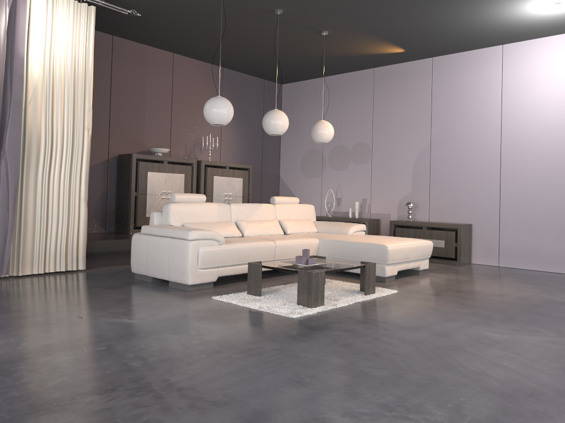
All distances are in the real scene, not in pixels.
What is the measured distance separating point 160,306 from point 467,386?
225 centimetres

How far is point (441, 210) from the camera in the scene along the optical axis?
7.10m

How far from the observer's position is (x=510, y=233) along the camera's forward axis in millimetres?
6460

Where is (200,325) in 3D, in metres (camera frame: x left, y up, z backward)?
(0.53, -0.89, -3.14)

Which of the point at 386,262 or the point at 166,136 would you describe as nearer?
the point at 386,262

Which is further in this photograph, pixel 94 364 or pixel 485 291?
pixel 485 291

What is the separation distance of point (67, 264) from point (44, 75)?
1937mm

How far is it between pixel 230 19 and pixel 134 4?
112 centimetres

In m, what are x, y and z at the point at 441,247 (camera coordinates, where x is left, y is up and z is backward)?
(-2.16, -0.81, -6.64)

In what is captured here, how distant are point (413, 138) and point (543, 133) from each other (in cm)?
180

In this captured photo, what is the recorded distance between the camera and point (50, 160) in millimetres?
4927

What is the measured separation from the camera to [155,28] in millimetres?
6372

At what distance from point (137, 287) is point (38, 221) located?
1357 mm

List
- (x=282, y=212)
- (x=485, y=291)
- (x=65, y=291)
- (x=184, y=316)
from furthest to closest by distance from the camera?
1. (x=282, y=212)
2. (x=485, y=291)
3. (x=65, y=291)
4. (x=184, y=316)

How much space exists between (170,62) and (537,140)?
207 inches

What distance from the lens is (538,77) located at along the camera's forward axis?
6.30 metres

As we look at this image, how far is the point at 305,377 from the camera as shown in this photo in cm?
228

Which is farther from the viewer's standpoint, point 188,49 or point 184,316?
point 188,49

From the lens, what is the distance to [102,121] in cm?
658

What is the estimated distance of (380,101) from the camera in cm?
784

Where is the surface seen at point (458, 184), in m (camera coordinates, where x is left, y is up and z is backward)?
(-2.51, 0.04, -6.94)

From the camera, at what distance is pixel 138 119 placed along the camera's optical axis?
6.99 meters

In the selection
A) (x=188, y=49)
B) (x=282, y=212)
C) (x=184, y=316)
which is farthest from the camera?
(x=188, y=49)
